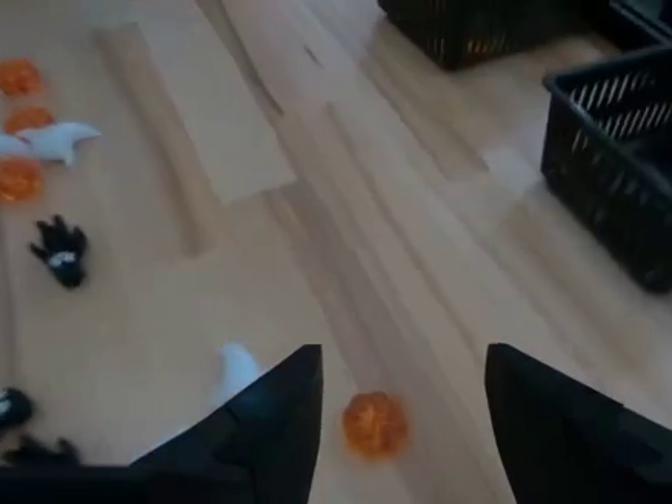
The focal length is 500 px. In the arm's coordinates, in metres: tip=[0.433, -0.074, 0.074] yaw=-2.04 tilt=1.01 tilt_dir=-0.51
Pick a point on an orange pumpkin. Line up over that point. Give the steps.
Orange pumpkin: at (375, 426)
Spot straight below the gripper: (372, 473)
Error right in the image ≈ 0.001 m
Error up in the image ≈ 0.015 m
Image right, in the arm's axes = (cos(yaw), sin(yaw)) = (cos(-2.04), sin(-2.04)) = (-0.452, -0.892)
Image up, in the arm's axes = (-sin(yaw), cos(yaw)) = (0.892, -0.452)
Move = error right · image right + error up · image up = 0.001 · (-0.452, -0.892) + 0.015 · (0.892, -0.452) = (0.013, -0.008) m
Goal = tip + move = (0.433, -0.074) + (0.013, -0.008) = (0.446, -0.082) m
Distance to move = √(0.013² + (-0.008)²) = 0.015 m
Lined up already (within 0.02 m)? 0.015 < 0.02, so yes
